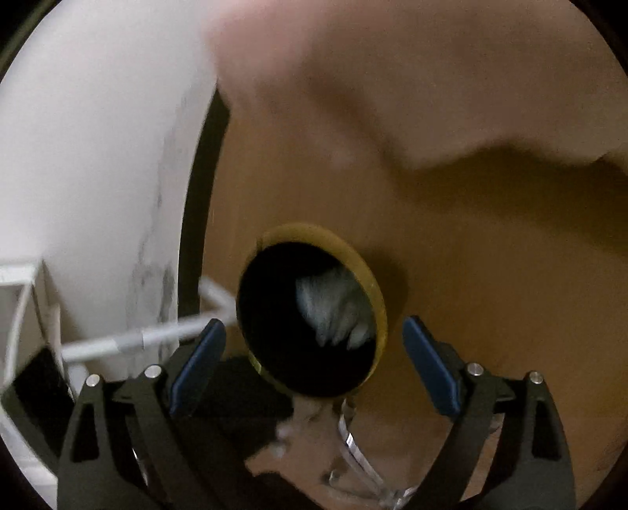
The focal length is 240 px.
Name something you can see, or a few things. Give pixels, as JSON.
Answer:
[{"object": "pale paper trash", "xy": [333, 313]}, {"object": "white cable", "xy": [129, 341]}, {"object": "handle", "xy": [353, 443]}]

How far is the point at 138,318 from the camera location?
684mm
